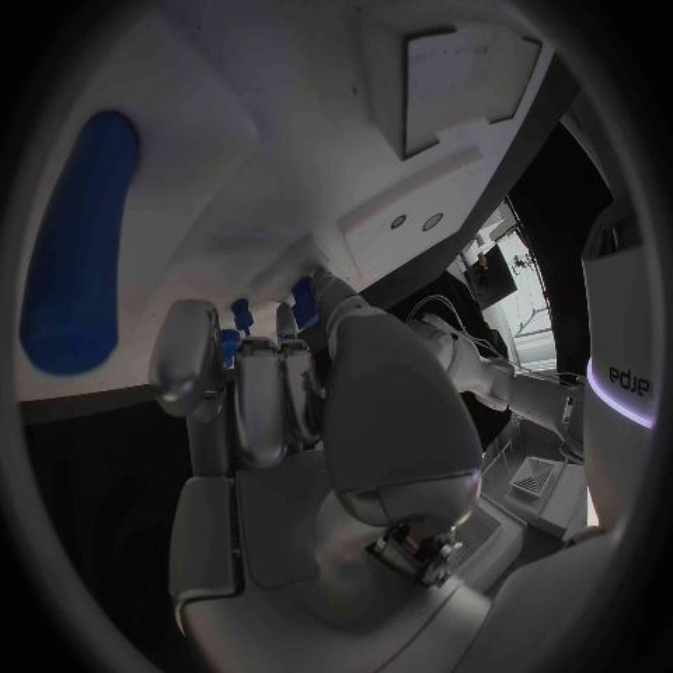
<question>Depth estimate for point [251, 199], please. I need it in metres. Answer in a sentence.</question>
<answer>Point [251, 199] has a depth from the camera of 0.067 m.</answer>
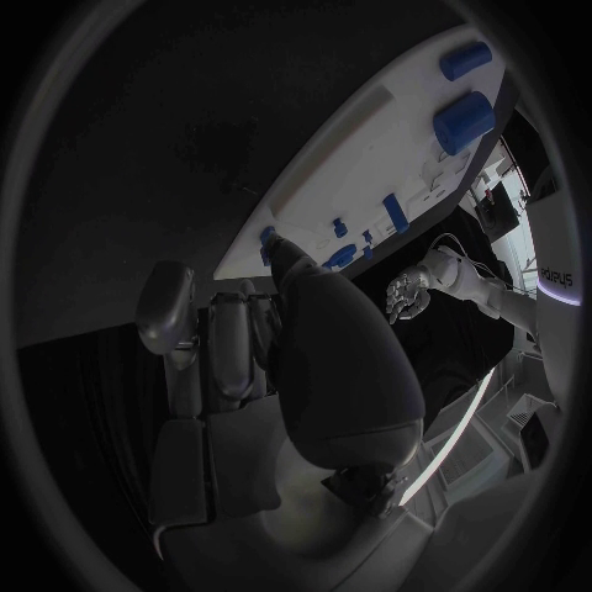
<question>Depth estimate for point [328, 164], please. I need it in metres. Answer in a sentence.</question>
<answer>Point [328, 164] has a depth from the camera of 0.103 m.</answer>
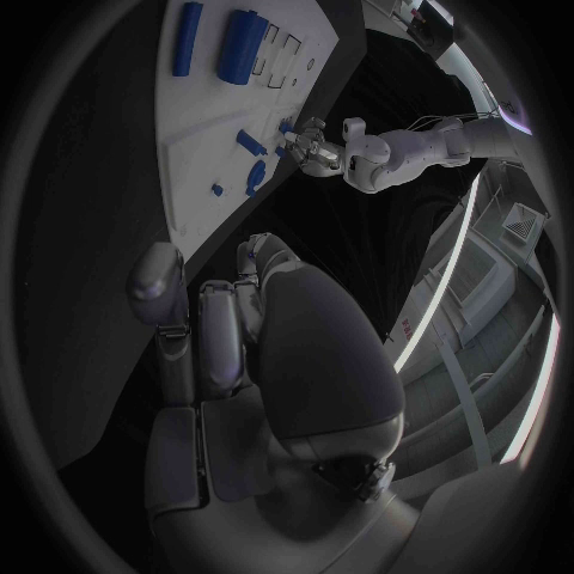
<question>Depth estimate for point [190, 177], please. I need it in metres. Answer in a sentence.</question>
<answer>Point [190, 177] has a depth from the camera of 0.157 m.</answer>
